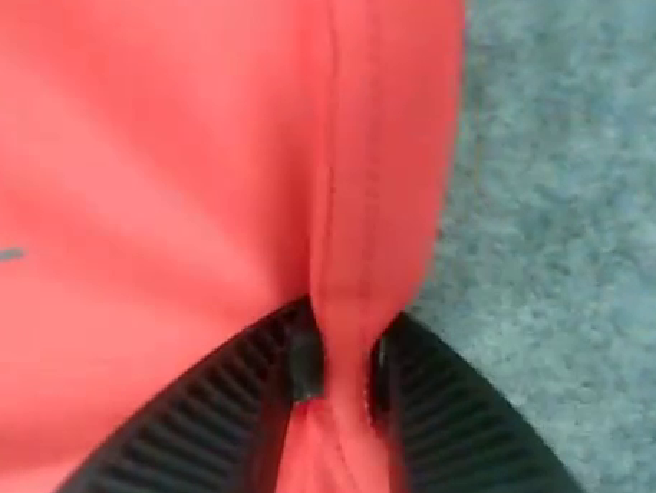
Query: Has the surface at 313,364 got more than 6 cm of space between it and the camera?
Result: Yes
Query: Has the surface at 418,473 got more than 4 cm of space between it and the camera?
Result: Yes
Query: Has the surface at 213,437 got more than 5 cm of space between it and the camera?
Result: Yes
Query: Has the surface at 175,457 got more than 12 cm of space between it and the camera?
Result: No
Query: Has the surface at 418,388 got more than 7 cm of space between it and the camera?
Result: Yes
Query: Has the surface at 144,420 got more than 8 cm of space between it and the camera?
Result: Yes
